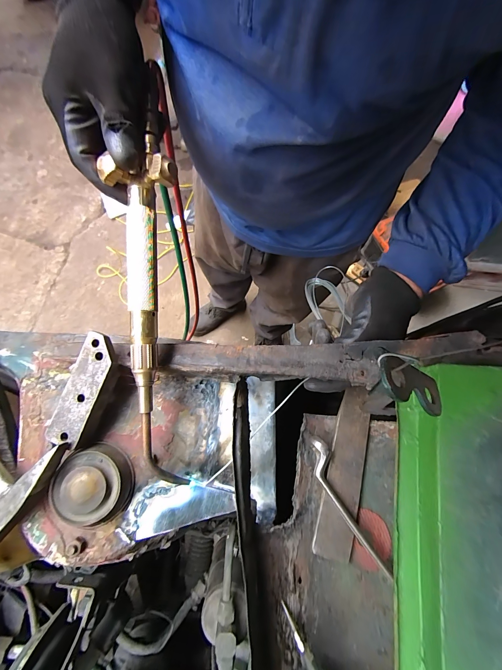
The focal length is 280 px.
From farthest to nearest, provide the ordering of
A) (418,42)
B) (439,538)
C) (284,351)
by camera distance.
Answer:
(284,351)
(439,538)
(418,42)

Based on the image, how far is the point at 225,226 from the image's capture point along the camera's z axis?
0.56 meters

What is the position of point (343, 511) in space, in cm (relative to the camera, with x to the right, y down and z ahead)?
(10.2, 19.5, 30.7)

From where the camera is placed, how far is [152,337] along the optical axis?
27.1cm

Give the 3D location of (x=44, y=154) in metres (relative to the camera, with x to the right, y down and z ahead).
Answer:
(-1.363, -1.191, 1.835)

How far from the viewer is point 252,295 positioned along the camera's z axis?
1345 millimetres

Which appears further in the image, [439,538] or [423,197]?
[423,197]

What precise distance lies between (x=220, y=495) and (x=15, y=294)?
1.71 meters

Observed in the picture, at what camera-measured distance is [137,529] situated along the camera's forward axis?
0.28 metres

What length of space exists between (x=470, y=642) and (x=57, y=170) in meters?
2.40

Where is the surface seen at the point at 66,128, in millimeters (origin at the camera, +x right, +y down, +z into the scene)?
(-163, -182, 245)

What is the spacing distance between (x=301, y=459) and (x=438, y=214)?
313 millimetres

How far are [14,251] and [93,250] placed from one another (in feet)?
1.52

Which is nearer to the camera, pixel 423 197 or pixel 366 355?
pixel 366 355

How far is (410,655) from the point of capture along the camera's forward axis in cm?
19.3

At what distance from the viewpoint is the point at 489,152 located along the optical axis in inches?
10.39

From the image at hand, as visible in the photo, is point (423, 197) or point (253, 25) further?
point (423, 197)

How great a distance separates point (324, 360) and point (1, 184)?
96.22 inches

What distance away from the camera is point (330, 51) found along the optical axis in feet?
0.62

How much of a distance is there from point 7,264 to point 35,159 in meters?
0.83

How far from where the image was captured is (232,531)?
348 millimetres

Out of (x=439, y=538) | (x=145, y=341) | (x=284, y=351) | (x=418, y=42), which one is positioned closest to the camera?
(x=418, y=42)

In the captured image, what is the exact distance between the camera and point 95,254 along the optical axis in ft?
4.97
